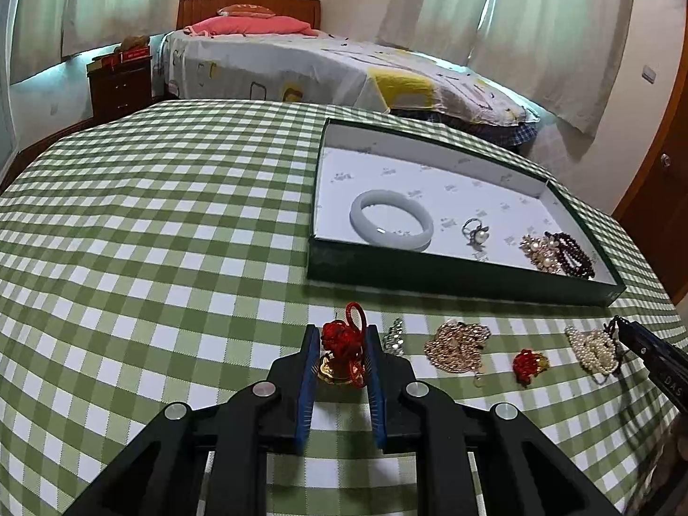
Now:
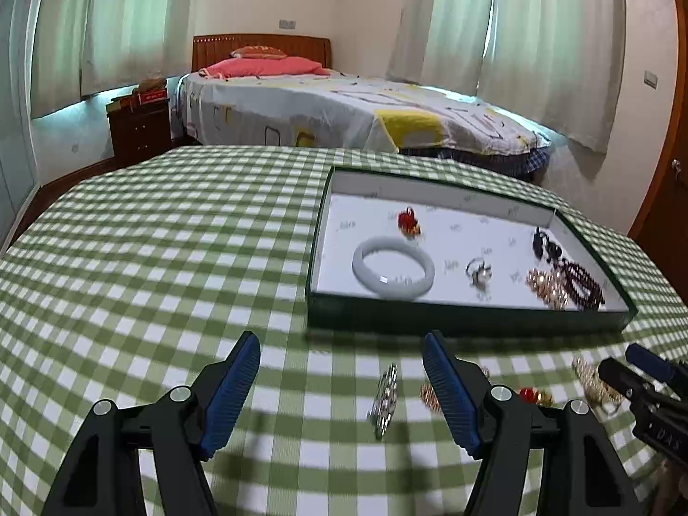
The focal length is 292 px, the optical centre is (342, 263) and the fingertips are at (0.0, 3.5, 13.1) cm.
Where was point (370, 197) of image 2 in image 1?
[365, 152]
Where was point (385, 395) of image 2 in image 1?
[392, 349]
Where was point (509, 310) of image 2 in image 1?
[506, 272]
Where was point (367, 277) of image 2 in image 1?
[365, 228]
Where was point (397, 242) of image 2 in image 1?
[395, 196]
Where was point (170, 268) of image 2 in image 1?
[156, 219]
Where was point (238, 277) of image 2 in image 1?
[230, 227]
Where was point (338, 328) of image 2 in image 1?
[339, 282]
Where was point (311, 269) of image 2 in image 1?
[312, 218]
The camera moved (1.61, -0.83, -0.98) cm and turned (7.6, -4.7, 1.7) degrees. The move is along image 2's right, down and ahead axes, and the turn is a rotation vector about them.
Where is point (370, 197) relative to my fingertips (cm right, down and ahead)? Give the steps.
Same point in image 1: (365, 152)
Lens distortion: small
Corrected for the turn = (365, 152) rotated by (-7.6, 4.7, -1.7) degrees = (385, 193)
Parallax in x = 385 − 370 = 15 px
Pixels from centre = 385 − 342 = 43 px
Depth = (focal length × move right − pixels from centre × move ahead) / parallax = (292 × 1.61 − 43 × (-0.98)) / 15 = (470.12 − (-42.14)) / 15 = 512.26 / 15 = 34.2 cm
Right of the camera ≈ 3.4 cm
Down from the camera ≈ -7.9 cm
Offset = (right, down, depth) − fingertips = (3.4, -7.9, 34.2) − (0.0, 3.5, 13.1) = (3.4, -11.4, 21.1) cm
Between the fingers? no
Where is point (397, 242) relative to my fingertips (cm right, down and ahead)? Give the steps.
Same point in image 1: (395, 196)
Lens distortion: small
Corrected for the turn = (395, 196) rotated by (-7.6, 4.7, -1.7) degrees = (417, 233)
Parallax in x = 417 − 397 = 20 px
Pixels from centre = 417 − 342 = 75 px
Depth = (focal length × move right − pixels from centre × move ahead) / parallax = (292 × 1.61 − 75 × (-0.98)) / 20 = (470.12 − (-73.5)) / 20 = 543.62 / 20 = 27.2 cm
Right of the camera ≈ 5.3 cm
Down from the camera ≈ -2.0 cm
Offset = (right, down, depth) − fingertips = (5.3, -2.0, 27.2) − (0.0, 3.5, 13.1) = (5.3, -5.5, 14.1) cm
Between the fingers? no
